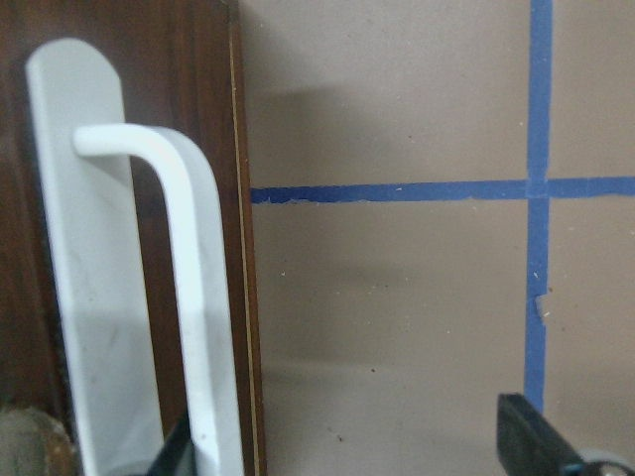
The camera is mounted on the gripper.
How far is it from the point at (380, 32) over to the point at (463, 159)? I need it in cm. Roughly is fine. Number only. 8
How far is it from the point at (432, 452) over to the point at (516, 406)? I need it in cm. Roughly is fine. Number only. 15
How far is it from the point at (7, 309) over to the point at (203, 208)? I need it in cm. Roughly is fine. Number only. 6
Need the closer of the point at (7, 309) and the point at (619, 361) to the camera. point at (7, 309)
